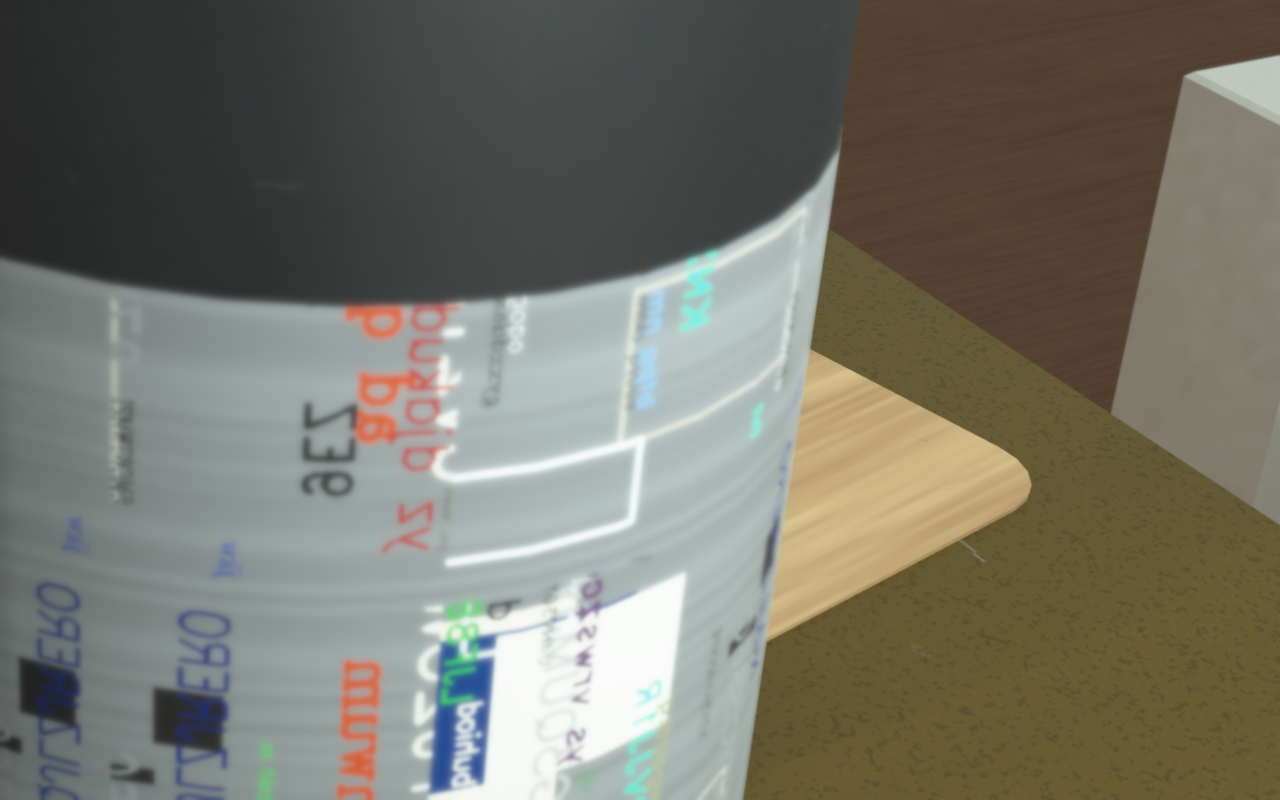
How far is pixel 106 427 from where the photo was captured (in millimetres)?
179

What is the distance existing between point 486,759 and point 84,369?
4.5 centimetres

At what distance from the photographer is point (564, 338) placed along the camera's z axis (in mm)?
181

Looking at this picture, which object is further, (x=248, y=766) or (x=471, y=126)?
(x=248, y=766)

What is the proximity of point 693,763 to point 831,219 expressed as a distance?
1.99 meters

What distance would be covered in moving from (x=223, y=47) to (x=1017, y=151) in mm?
2236

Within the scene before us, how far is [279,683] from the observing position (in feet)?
0.62

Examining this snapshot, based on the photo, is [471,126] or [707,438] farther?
[707,438]

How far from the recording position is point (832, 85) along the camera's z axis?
0.644 feet

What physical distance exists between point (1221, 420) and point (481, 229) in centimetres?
157.8

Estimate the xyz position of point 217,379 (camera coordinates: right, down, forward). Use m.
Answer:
(-0.029, -0.001, 0.176)

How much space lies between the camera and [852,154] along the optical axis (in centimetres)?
231.6

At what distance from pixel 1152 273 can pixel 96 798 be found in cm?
158.3

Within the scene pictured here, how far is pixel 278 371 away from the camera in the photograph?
17.6cm

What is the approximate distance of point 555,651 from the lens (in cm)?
19.6

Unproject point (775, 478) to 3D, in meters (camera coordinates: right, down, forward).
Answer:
(0.011, 0.006, 0.213)

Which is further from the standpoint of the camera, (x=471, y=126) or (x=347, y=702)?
(x=347, y=702)

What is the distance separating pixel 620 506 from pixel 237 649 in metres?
0.03

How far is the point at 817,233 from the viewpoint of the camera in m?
0.20

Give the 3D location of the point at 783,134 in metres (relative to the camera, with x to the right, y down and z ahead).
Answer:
(0.011, -0.020, 0.189)

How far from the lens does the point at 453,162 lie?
17.1 cm
